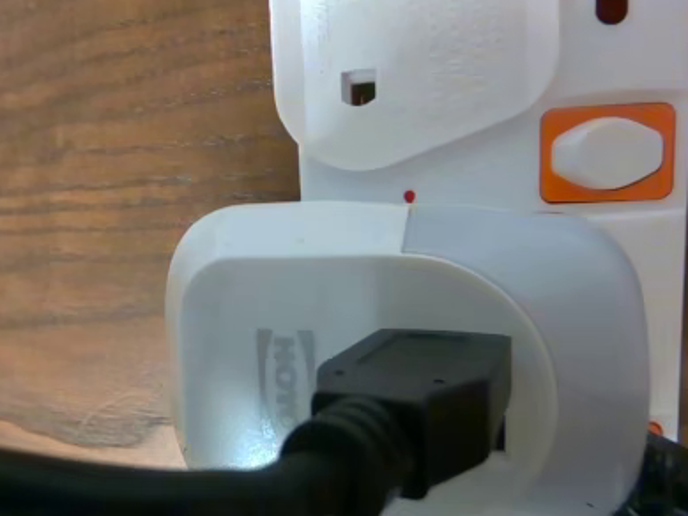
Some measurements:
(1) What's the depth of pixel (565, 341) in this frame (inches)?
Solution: about 3 inches
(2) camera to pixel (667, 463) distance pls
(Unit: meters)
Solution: about 0.08 meters
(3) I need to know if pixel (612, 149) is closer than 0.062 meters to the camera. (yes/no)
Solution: no
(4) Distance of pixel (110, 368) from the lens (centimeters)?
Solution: about 16 centimeters
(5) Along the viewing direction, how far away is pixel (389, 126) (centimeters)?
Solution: about 10 centimeters
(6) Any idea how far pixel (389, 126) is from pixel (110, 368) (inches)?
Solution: about 4 inches
